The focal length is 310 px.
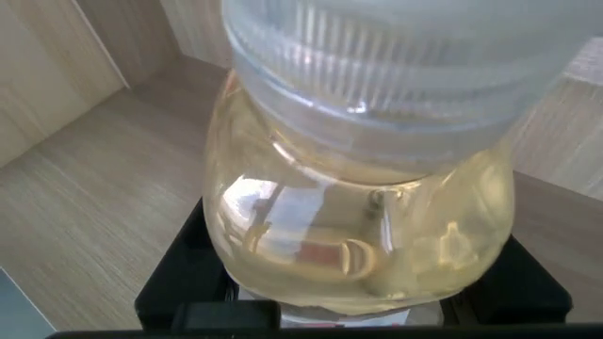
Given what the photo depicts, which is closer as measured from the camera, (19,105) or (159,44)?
(19,105)

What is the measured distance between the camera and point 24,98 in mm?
497

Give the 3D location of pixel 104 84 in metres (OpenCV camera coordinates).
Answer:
(-0.380, -0.165, 0.588)

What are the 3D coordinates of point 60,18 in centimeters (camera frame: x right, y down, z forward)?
(-38.9, -24.6, 49.2)

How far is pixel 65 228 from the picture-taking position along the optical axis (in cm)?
41.8

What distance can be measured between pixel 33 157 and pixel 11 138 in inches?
1.66

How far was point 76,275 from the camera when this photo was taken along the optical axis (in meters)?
0.37

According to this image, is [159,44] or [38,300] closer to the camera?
[38,300]

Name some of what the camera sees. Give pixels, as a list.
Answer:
- bottle [363,188]

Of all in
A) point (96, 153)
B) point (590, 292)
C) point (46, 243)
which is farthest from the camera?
point (96, 153)

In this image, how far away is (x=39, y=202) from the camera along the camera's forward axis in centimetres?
45.0

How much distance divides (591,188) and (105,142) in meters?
0.71

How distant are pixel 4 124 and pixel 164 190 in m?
0.30

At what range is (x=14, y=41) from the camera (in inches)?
18.07

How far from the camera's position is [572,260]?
0.34m

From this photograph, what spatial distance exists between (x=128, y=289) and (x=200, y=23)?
1.589 feet

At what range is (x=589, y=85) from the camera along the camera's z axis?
0.30 meters

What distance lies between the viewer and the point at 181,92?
614mm
